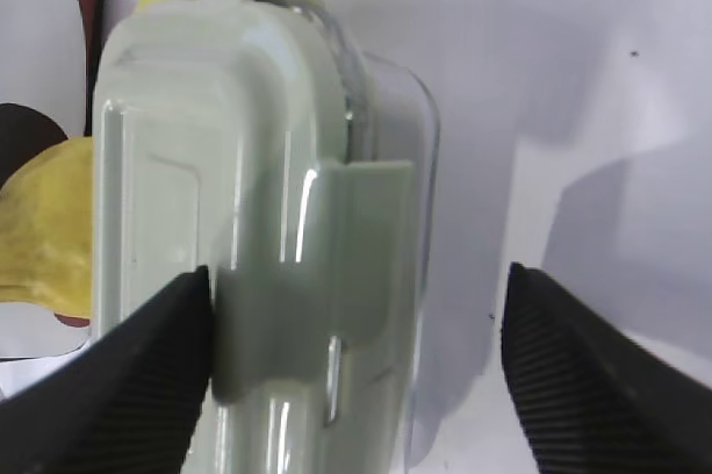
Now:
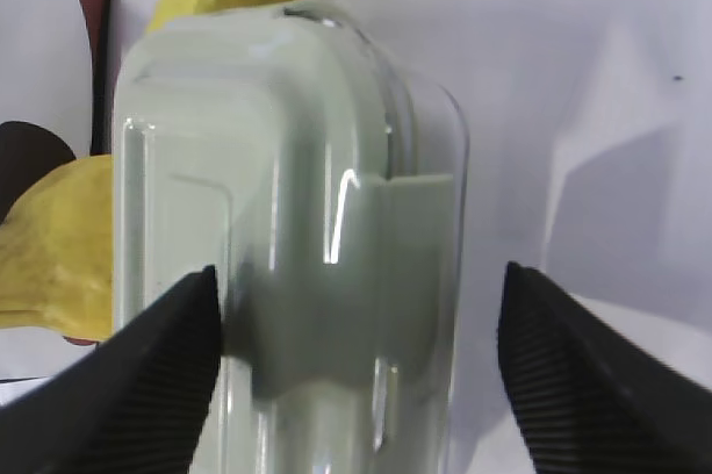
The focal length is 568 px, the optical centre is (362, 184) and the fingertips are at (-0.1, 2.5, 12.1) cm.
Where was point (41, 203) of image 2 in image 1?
[30, 182]
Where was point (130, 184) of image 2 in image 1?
[109, 164]
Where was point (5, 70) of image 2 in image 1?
out of view
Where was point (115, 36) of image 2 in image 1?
[108, 19]
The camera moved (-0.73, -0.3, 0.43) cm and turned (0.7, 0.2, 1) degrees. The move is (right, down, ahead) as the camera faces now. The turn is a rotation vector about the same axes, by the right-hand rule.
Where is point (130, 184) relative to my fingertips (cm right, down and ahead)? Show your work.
Match in image 1: (109, 164)
Lens distortion: small
Corrected for the turn = (109, 164) rotated by (-0.7, -0.2, -1) degrees = (106, 175)
Parallax in x = 106 - 130 = -24 px
Pixels from centre = 106 - 362 = -256 px
Depth = (focal length × move right - pixels from centre × move ahead) / parallax = (568 × (-0.73) - (-256) × 0.43) / (-24) = (-414.64 - (-110.08)) / (-24) = -304.56 / (-24) = 12.7 cm
Right of the camera = (x - centre x) × depth / focal length = (130 - 362) × 12.7 / 568 = -5.2 cm
Down from the camera = (y - centre y) × depth / focal length = (184 - 184) × 12.7 / 568 = 0.0 cm
Offset = (right, down, depth) - fingertips = (-5.2, 0.0, 12.7) - (-0.1, 2.5, 12.1) = (-5.1, -2.5, 0.6) cm
Between the fingers? no
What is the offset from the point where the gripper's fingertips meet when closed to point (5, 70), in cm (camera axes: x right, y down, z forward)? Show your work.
Match in image 1: out of view, so can't triangulate
Estimated depth ≈ 27.3 cm
Right of the camera ≈ -17.0 cm
Down from the camera ≈ -5.4 cm
Offset = (right, down, depth) - fingertips = (-17.0, -5.4, 27.3) - (-0.1, 2.5, 12.1) = (-16.9, -7.9, 15.2) cm
Between the fingers? no
